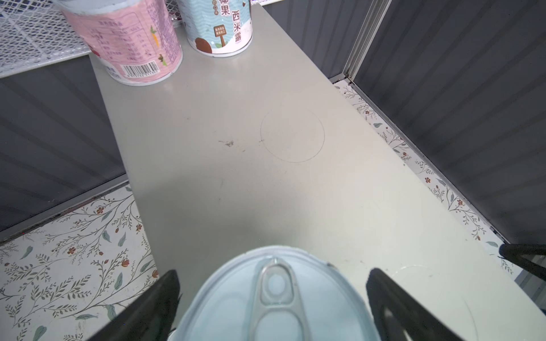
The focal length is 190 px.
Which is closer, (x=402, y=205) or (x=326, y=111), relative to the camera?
(x=402, y=205)

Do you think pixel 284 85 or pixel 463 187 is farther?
pixel 463 187

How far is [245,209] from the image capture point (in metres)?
0.15

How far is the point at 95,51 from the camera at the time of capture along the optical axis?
0.16 metres

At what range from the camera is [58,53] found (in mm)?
193

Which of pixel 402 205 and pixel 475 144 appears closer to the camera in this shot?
pixel 402 205

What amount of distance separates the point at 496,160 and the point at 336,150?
2.017ft

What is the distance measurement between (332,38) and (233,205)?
24.91 inches

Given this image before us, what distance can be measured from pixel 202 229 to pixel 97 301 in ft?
1.53

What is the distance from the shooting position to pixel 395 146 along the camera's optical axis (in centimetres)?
60.8

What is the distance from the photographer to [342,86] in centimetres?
70.1

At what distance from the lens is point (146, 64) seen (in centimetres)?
17.2

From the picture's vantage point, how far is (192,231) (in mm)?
138

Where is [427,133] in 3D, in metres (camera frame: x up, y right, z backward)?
(0.113, 0.498, -0.617)

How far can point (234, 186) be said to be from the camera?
0.15 meters

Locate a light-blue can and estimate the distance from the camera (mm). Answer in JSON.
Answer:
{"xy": [218, 27], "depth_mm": 188}

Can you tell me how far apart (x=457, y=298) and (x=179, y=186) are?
0.21m

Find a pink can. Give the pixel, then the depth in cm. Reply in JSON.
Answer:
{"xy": [130, 44], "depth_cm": 15.6}

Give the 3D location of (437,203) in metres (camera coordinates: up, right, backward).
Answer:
(-0.025, 0.136, -0.159)
